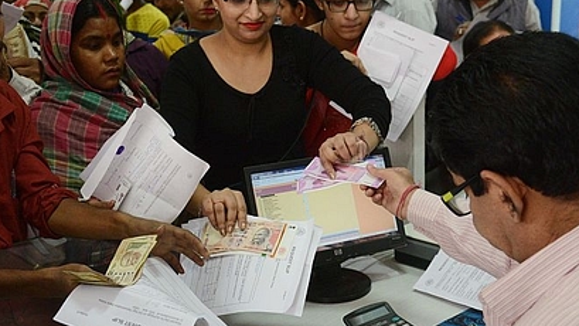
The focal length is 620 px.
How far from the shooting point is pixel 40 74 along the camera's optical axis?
194 centimetres

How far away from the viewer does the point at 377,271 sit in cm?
164

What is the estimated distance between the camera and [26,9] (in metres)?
2.38

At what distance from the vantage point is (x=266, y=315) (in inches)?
55.7

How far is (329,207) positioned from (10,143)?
2.52ft

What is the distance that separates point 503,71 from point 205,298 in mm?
801

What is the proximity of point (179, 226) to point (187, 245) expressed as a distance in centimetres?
9

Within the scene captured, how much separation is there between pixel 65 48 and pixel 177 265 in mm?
788

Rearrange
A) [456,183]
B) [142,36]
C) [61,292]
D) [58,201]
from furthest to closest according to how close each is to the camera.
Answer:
[142,36] → [58,201] → [61,292] → [456,183]

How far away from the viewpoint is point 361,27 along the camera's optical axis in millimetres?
2035

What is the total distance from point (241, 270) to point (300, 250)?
0.13 m

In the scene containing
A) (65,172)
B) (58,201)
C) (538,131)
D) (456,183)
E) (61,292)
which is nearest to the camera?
(538,131)

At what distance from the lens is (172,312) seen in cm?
106

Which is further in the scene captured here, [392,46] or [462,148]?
[392,46]

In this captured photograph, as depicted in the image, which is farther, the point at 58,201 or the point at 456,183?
the point at 58,201

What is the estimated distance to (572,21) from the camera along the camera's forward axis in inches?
159

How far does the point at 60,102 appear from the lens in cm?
176

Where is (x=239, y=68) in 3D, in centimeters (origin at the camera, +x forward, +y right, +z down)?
(174, -14, -26)

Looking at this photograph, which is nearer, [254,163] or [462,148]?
[462,148]

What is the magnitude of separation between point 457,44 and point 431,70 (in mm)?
1767

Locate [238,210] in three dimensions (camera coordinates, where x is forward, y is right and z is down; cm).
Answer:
(138, -11, 10)

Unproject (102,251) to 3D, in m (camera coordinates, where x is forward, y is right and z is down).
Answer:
(1.40, -0.42, 0.20)

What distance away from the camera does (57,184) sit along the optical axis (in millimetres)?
1502
